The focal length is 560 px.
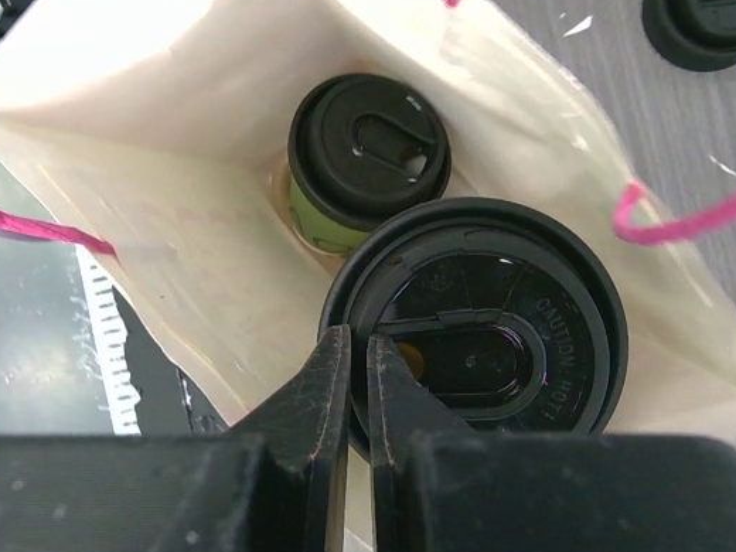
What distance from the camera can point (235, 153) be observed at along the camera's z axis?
1.054 feet

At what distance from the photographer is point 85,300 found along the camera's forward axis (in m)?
0.456

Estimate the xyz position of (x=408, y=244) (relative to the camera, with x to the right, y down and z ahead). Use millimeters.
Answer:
(11, -9, 152)

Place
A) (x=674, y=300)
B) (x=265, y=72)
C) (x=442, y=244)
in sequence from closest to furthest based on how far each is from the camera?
(x=442, y=244), (x=674, y=300), (x=265, y=72)

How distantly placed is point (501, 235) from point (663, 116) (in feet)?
1.068

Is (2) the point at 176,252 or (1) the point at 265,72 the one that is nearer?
(2) the point at 176,252

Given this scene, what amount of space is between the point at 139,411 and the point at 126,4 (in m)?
0.355

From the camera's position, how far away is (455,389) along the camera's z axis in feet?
0.484

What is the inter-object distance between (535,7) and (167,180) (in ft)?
1.012

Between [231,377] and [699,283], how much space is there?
0.146 m

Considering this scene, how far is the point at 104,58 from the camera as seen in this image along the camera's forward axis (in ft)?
0.620

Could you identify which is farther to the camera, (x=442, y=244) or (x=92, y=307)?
(x=92, y=307)

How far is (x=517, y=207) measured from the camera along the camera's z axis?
0.500 feet

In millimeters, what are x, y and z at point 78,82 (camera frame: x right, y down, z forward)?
(-100, -67, 190)

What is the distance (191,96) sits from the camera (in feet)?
0.798

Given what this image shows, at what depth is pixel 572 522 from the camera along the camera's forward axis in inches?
1.20

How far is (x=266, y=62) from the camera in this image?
0.848ft

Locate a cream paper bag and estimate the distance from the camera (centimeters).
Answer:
[154,208], 22.4 centimeters
